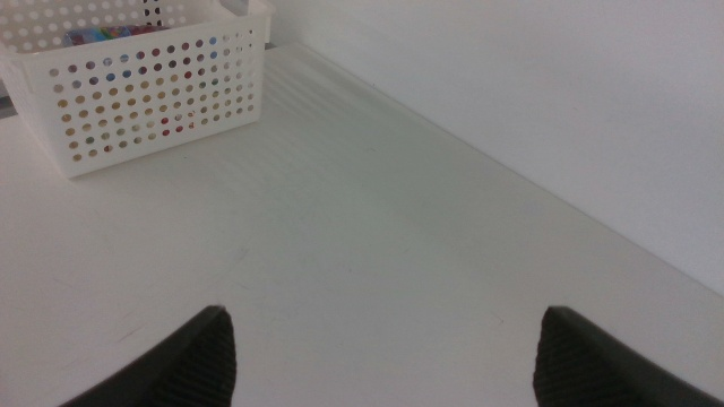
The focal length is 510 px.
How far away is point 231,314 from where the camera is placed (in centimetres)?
42.7

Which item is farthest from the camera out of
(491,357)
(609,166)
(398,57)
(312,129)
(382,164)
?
(398,57)

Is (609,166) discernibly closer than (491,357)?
No

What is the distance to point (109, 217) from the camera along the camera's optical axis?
0.497 m

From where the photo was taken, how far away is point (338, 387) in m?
0.389

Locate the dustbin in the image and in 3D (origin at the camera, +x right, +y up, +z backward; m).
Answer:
(153, 84), at (-0.204, 0.123, -0.520)

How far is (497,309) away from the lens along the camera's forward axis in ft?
1.533

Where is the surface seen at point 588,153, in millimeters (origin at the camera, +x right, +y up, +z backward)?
(258, 58, -566)

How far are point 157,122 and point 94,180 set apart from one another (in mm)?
88

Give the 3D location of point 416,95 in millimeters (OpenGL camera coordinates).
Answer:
(87, 155, -717)

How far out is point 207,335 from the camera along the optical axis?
0.102m

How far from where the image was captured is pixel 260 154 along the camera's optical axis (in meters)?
0.610

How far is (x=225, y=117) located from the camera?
618 millimetres

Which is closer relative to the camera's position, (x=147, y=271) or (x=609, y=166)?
(x=147, y=271)

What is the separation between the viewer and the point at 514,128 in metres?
0.623

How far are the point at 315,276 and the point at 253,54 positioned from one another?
0.277 meters

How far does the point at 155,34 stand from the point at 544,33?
39.7cm

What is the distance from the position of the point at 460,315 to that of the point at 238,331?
0.194m
